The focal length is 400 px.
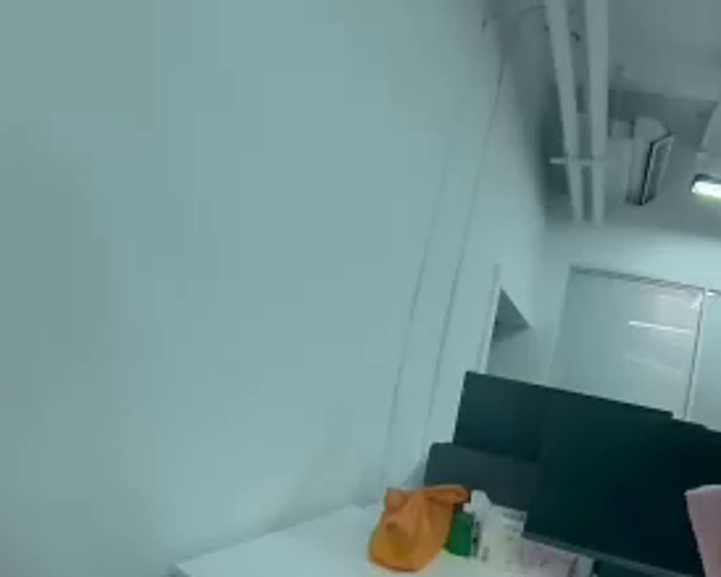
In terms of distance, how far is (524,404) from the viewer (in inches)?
38.81

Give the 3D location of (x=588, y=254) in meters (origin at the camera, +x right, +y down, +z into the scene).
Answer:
(1.841, -0.372, 3.018)

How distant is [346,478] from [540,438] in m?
0.59

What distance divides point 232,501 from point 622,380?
2.94 metres

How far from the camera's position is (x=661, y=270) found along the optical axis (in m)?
2.66

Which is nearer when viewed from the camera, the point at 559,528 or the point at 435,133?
the point at 559,528

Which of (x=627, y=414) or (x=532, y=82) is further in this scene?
(x=532, y=82)

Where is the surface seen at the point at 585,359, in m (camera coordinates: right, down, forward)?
(1.762, 0.509, 2.795)

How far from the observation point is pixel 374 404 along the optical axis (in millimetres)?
1242

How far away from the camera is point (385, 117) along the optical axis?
1.17 m

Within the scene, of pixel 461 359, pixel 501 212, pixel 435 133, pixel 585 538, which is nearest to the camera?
pixel 585 538

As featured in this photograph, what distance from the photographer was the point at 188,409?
722 millimetres

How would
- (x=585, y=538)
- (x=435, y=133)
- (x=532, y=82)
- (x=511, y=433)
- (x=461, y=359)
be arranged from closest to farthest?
(x=585, y=538)
(x=511, y=433)
(x=435, y=133)
(x=461, y=359)
(x=532, y=82)

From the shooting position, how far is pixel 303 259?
3.151 ft

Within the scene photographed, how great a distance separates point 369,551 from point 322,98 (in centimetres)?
100.9

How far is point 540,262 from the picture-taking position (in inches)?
126.33

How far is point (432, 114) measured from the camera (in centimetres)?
138.6

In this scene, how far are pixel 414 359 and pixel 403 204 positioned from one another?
540mm

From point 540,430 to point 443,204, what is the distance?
930 mm

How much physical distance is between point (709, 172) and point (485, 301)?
258.8 cm

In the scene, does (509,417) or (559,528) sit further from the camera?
(509,417)

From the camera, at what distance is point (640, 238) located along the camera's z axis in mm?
2824

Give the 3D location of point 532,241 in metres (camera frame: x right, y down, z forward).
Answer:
(1.251, -0.404, 2.861)
